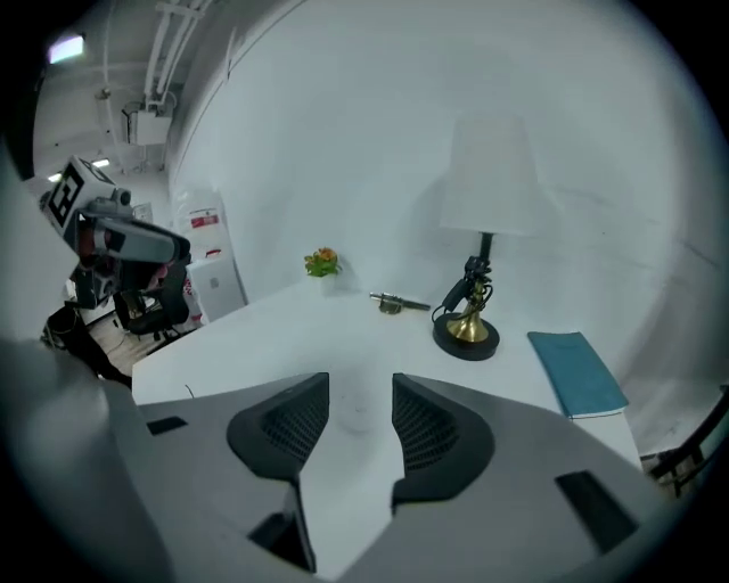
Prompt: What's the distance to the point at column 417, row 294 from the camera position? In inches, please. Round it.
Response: About 18 inches.

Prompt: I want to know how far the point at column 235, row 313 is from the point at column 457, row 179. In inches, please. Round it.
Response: My estimate is 24 inches.

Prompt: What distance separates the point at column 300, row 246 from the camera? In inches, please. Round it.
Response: 24 inches.

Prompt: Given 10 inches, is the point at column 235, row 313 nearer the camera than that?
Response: No.

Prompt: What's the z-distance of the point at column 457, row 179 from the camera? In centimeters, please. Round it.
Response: Estimated at 21 centimeters.

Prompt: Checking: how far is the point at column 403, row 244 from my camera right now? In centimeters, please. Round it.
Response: Roughly 42 centimeters from the viewpoint.

